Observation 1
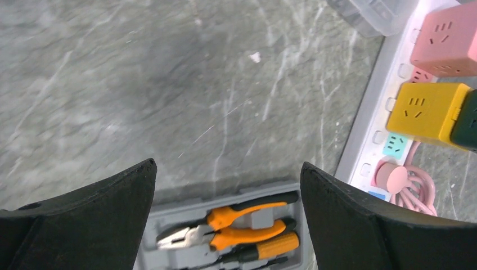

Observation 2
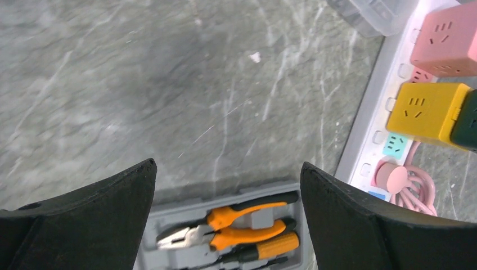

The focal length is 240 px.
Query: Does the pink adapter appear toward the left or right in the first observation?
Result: right
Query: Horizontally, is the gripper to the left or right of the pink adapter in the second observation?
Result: left
